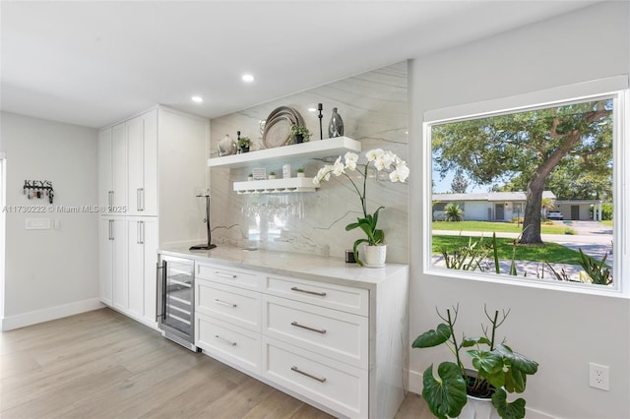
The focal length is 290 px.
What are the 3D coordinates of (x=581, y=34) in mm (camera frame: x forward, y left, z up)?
(1621, -1486, 975)

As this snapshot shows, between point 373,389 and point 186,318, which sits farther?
point 186,318

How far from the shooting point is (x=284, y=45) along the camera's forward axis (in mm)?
1965

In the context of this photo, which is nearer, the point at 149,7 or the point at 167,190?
the point at 149,7

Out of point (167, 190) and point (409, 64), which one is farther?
point (167, 190)

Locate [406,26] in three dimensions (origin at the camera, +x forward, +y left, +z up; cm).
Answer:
(175, -55, 111)

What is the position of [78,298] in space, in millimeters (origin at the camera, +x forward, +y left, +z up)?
(3766, 3069, -1155)

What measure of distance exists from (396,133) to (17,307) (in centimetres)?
446

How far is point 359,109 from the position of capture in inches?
93.6

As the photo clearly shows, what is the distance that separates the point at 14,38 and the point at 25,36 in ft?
0.30

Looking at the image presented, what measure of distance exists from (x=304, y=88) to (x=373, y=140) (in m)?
0.86

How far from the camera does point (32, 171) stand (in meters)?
3.43

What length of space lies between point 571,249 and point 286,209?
2.14m

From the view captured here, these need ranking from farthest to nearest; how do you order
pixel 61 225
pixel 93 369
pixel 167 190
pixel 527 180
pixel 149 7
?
pixel 61 225 > pixel 167 190 > pixel 93 369 > pixel 527 180 > pixel 149 7

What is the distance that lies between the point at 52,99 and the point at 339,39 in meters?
2.94

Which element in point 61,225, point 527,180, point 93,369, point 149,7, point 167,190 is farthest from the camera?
point 61,225

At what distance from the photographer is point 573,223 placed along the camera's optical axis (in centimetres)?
173

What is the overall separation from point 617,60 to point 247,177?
2871mm

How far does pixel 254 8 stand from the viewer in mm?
1595

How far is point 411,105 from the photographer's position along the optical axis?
2156mm

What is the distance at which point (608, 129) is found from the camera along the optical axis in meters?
1.62

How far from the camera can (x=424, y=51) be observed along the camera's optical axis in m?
2.04

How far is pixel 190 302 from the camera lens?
2652 millimetres
